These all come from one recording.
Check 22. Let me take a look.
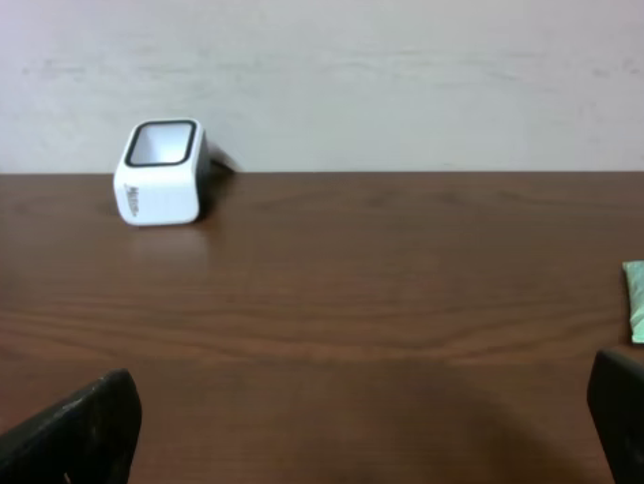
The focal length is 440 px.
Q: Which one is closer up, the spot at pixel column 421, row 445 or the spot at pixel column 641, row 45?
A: The spot at pixel column 421, row 445
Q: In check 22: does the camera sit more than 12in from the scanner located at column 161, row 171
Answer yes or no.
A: Yes
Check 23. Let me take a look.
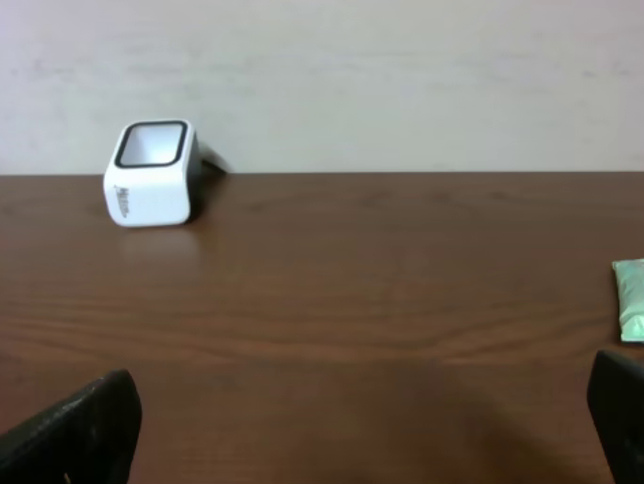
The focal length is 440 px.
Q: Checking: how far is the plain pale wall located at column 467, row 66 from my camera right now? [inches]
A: 19.9in
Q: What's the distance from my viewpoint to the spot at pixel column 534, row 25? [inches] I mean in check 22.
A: 18.7in
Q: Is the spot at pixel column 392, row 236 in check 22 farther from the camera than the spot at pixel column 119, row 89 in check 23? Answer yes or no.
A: No
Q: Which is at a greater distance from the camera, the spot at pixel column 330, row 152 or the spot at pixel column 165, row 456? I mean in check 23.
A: The spot at pixel column 330, row 152
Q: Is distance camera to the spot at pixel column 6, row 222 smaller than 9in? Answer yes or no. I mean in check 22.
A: No
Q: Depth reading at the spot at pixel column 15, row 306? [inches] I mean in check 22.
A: 15.7in
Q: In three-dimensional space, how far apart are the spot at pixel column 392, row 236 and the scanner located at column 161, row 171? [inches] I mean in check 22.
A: 9.7in
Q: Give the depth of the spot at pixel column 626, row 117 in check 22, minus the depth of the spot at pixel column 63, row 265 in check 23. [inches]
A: 2.9in
